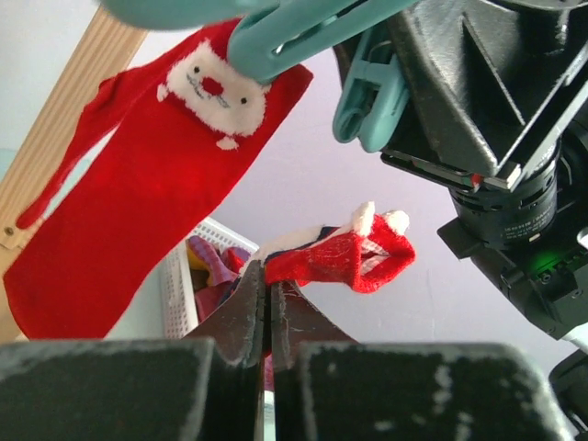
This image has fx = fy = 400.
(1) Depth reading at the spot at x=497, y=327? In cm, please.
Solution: 75.4 centimetres
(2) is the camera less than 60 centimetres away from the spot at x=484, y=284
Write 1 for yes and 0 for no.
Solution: 0
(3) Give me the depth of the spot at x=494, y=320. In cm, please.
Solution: 75.5 centimetres
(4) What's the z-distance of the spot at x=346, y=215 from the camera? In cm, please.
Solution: 83.4 centimetres
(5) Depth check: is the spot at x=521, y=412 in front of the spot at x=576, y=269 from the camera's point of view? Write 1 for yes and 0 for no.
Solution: 1
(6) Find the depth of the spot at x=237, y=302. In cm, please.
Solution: 10.0 centimetres
